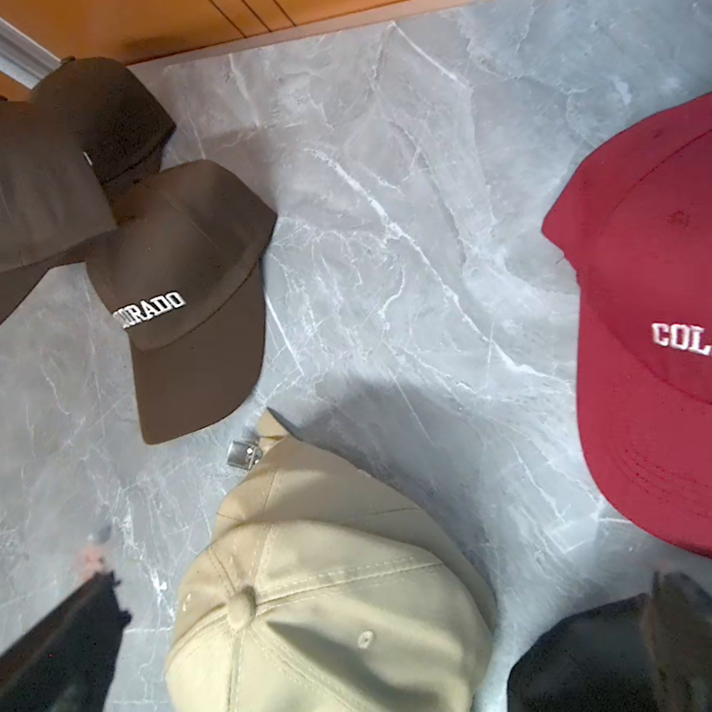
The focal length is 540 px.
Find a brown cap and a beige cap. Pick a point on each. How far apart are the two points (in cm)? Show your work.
Brown cap: pixel (173, 270), depth ≈ 44.2 cm
Beige cap: pixel (329, 657), depth ≈ 26.5 cm
Difference across the image ≈ 23.6 cm
Depth difference = 44.2 - 26.5 = 17.7 cm
Straight-line distance = √(difference across the image² + depth difference²) = √(23.6² + 17.7²) = 29.5 cm
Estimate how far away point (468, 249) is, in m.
0.414
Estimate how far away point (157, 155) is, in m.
0.616
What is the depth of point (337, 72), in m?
0.530
